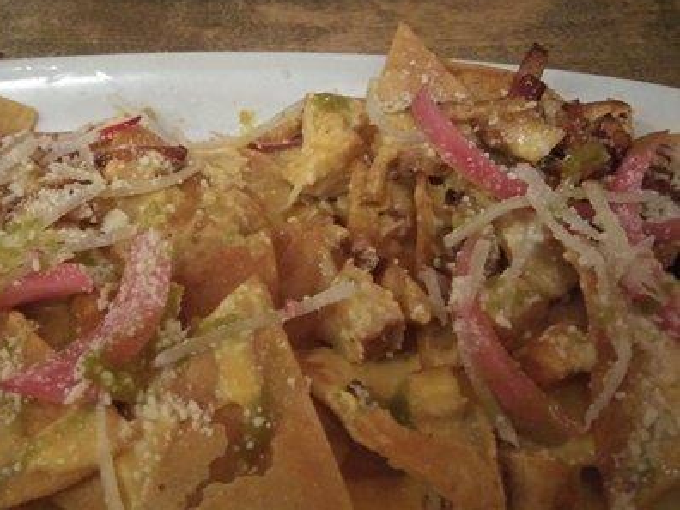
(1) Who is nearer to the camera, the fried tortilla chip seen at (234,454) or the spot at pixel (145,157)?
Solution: The fried tortilla chip seen at (234,454).
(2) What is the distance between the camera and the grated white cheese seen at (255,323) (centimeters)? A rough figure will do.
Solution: 37 cm.
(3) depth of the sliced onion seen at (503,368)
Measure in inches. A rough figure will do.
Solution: 15 in.
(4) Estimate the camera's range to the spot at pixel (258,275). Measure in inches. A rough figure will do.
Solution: 15 in.
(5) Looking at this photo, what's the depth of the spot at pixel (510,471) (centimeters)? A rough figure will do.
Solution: 37 cm.
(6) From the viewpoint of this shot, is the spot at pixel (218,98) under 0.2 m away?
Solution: No.
